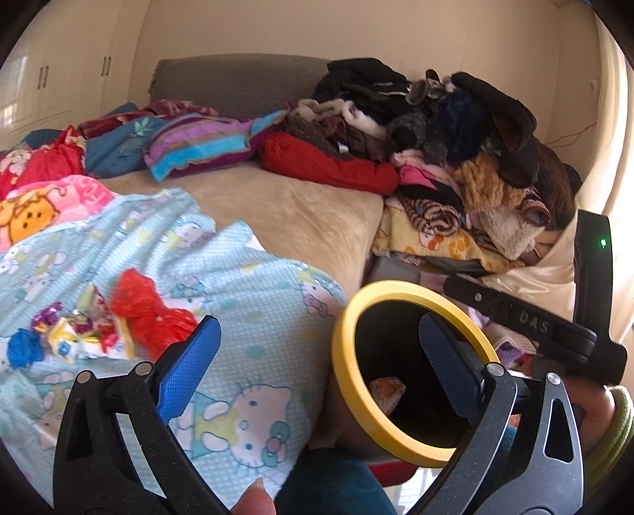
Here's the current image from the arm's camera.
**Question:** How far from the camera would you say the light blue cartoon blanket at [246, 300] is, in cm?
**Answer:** That's 30.0 centimetres.

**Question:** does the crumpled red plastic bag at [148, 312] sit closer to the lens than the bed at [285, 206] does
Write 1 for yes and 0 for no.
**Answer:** 1

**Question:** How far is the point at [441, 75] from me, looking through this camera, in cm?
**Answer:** Somewhere near 112.7 centimetres.

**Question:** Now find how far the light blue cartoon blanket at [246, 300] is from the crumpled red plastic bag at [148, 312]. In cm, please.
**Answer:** About 12.7 centimetres, straight-line.

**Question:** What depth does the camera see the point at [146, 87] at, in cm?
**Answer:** The point at [146, 87] sits about 164.5 centimetres away.

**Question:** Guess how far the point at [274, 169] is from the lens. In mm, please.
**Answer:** It's roughly 796 millimetres from the lens.

